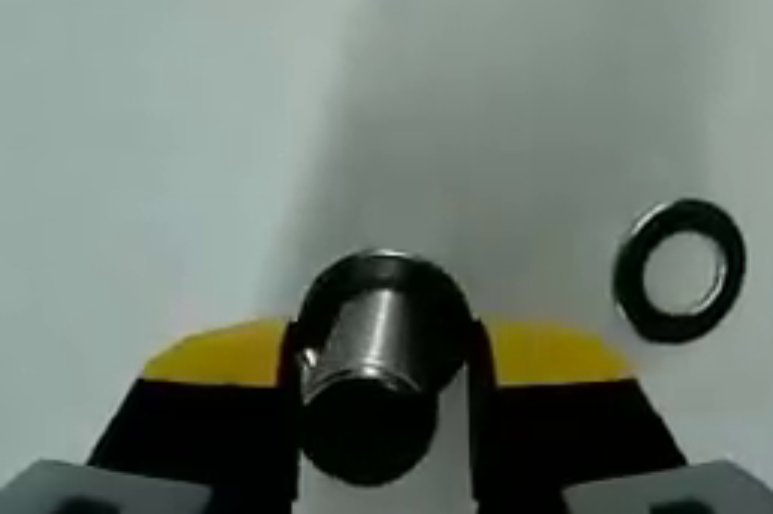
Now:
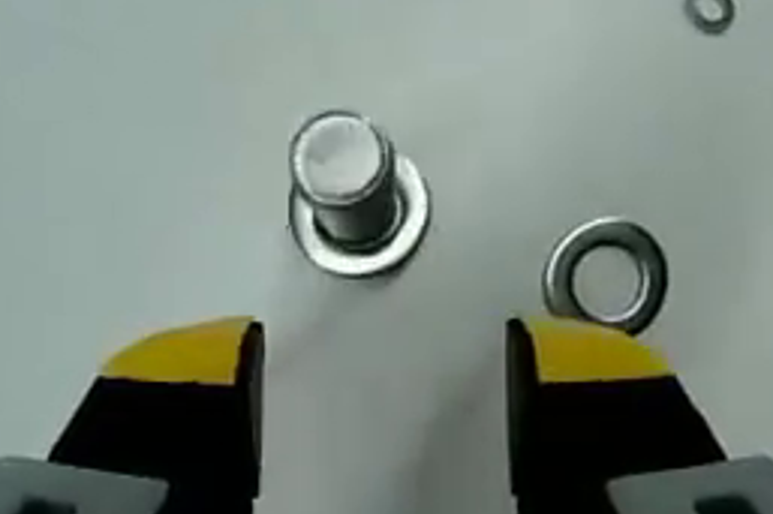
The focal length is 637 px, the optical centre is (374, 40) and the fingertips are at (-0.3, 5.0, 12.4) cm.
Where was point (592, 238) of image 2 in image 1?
[661, 225]
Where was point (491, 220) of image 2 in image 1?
[544, 220]
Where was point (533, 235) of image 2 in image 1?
[597, 234]
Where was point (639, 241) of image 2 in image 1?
[713, 221]
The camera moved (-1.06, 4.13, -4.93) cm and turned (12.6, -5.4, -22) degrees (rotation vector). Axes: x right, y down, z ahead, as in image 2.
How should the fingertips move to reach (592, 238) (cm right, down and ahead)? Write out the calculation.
In image 1: (661, 225)
Lens distortion: significant, but it mostly cancels in the depth
Without the rotation = (661, 225) rotated by (-12.6, 5.4, 22) degrees = (638, 528)
Disparity in y = 528 - 238 = 290 px
Pixels from centre = 528 - 40 = 488 px
Depth = (focal length * move down - pixels from centre * move ahead) / disparity = (637 * 4.13 - 488 * (-4.93)) / 290 = (2630.81 - (-2405.84)) / 290 = 5036.65 / 290 = 17.4 cm
Right of the camera ≈ 6.4 cm
Down from the camera ≈ 5.8 cm
Offset = (right, down, depth) - fingertips = (6.4, 5.8, 17.4) - (-0.3, 5.0, 12.4) = (6.7, 0.8, 5.0) cm
Would the fingertips close on that exact spot? no
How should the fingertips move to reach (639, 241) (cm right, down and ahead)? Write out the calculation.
In image 1: (713, 221)
Lens distortion: significant, but it mostly cancels in the depth
Without the rotation = (713, 221) rotated by (-12.6, 5.4, 22) degrees = (700, 551)
Disparity in y = 551 - 241 = 310 px
Pixels from centre = 551 - 40 = 511 px
Depth = (focal length * move down - pixels from centre * move ahead) / disparity = (637 * 4.13 - 511 * (-4.93)) / 310 = (2630.81 - (-2519.23)) / 310 = 5150.04 / 310 = 16.6 cm
Right of the camera ≈ 7.6 cm
Down from the camera ≈ 5.8 cm
Offset = (right, down, depth) - fingertips = (7.6, 5.8, 16.6) - (-0.3, 5.0, 12.4) = (7.9, 0.8, 4.2) cm
Would the fingertips close on that exact spot? no
